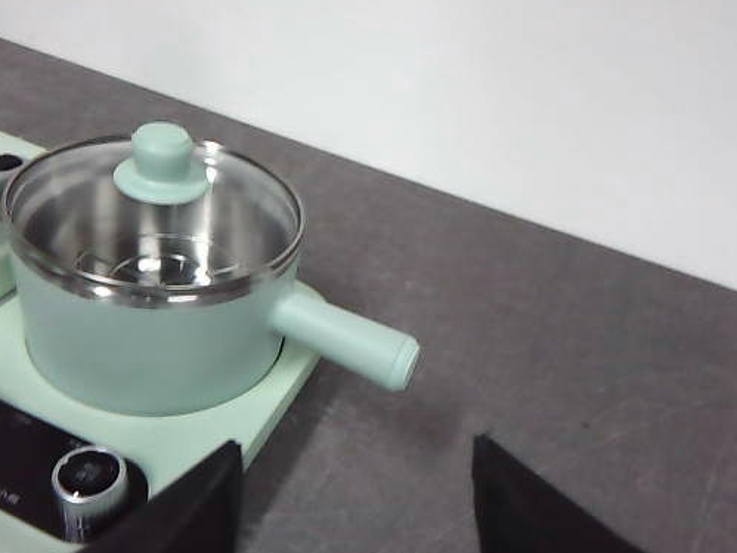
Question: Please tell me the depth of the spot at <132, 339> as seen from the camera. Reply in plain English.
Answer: Roughly 0.330m.

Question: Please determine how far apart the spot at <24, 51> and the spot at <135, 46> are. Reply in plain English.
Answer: 0.149m

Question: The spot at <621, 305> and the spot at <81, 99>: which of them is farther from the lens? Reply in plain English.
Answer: Looks like the spot at <81, 99>.

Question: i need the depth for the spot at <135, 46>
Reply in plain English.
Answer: About 0.826m.

